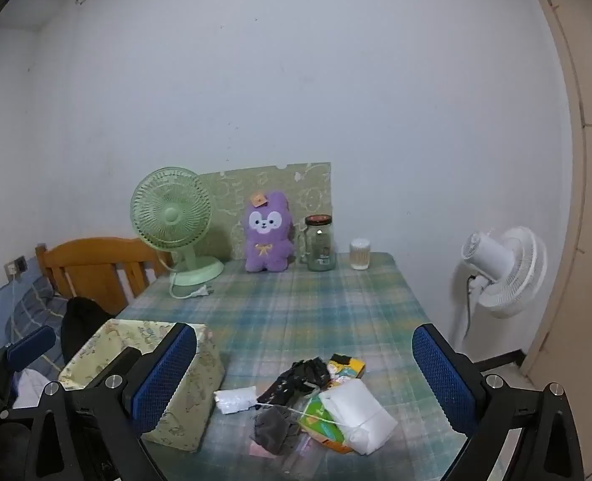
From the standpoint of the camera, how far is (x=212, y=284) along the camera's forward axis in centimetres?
66.2

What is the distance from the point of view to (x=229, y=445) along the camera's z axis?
23.3cm

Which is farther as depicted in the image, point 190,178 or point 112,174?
point 112,174

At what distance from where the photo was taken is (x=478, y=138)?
24.97 inches

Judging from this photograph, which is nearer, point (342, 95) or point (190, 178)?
point (190, 178)

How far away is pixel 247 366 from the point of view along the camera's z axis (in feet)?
1.22

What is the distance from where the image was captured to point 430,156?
0.68 meters

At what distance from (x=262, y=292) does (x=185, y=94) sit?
0.64 metres

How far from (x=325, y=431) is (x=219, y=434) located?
141mm

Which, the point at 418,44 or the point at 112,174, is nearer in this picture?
the point at 418,44

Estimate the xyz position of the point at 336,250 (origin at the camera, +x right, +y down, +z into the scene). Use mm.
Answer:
(124, 32, 790)

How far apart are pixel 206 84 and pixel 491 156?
940 mm

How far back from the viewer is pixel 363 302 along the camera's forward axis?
20.58 inches

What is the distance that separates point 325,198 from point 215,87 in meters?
0.48

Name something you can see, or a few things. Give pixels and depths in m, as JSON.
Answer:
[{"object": "white floor fan", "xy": [503, 269], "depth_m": 0.555}, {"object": "small white pouch", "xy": [235, 399], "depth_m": 0.292}, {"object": "grey cloth", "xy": [274, 425], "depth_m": 0.210}, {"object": "white packet", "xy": [358, 414], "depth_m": 0.222}]

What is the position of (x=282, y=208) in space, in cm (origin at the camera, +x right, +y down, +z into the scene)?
(-3.9, -9.0, 71.8)

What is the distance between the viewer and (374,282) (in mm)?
597

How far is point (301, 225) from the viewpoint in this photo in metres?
0.78
